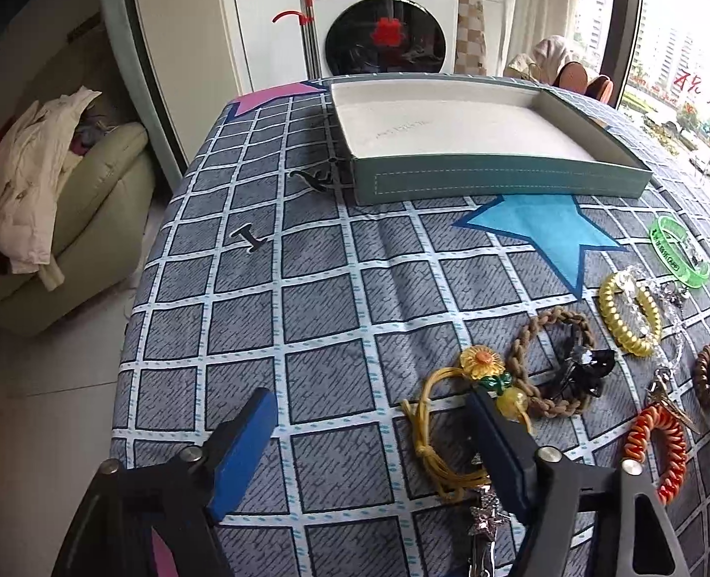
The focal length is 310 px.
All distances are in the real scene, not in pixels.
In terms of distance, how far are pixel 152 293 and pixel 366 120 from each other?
0.247 m

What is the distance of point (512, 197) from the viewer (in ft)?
0.638

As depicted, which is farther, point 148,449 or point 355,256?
point 355,256

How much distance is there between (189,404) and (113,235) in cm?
85.8

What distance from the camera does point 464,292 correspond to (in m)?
0.150

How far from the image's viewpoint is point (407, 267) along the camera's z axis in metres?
0.159

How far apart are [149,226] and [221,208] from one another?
1.120 metres

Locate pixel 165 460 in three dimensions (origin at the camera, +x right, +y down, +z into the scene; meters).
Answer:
(-0.090, 0.078, 0.108)

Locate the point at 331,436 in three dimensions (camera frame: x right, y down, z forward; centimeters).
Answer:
(-1.0, 5.9, 11.3)

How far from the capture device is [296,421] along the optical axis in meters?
0.120

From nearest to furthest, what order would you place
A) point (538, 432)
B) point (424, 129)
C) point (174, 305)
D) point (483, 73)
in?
1. point (538, 432)
2. point (174, 305)
3. point (424, 129)
4. point (483, 73)

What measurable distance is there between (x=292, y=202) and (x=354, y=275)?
8.2 centimetres

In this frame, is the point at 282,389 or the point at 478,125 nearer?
the point at 282,389

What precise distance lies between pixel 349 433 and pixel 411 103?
0.340m

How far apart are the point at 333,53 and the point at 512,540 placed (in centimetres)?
135.6

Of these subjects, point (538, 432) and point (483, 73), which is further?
point (483, 73)

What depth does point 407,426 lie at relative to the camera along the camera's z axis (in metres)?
0.112

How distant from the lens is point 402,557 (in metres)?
0.080

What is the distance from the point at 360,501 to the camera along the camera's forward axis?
97mm

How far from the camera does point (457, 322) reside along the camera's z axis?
0.137 m

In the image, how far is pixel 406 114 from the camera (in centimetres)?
28.3

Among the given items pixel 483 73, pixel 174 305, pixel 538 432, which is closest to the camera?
pixel 538 432

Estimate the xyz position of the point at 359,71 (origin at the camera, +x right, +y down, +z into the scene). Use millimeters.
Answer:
(7, -886, 1030)
